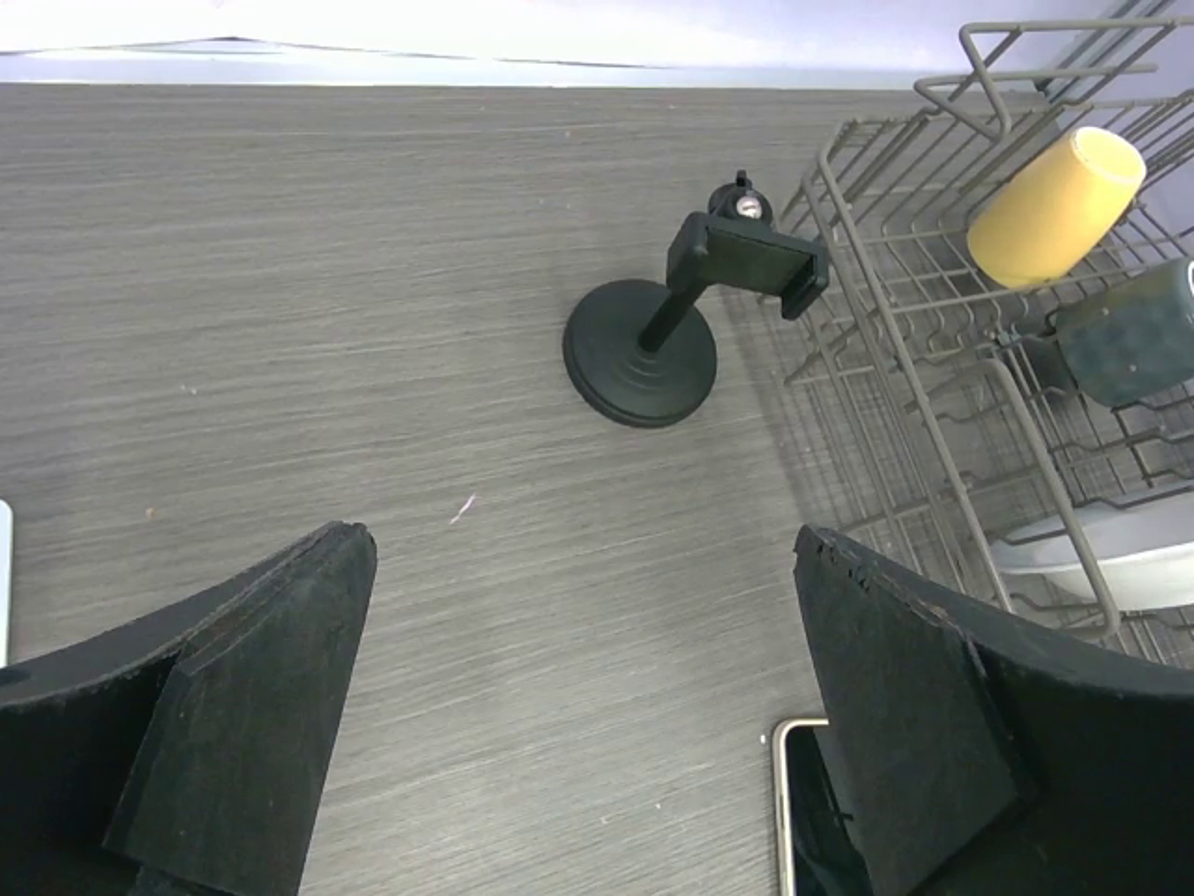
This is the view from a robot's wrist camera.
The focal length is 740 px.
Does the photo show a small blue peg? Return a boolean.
False
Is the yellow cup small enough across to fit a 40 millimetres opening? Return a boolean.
False
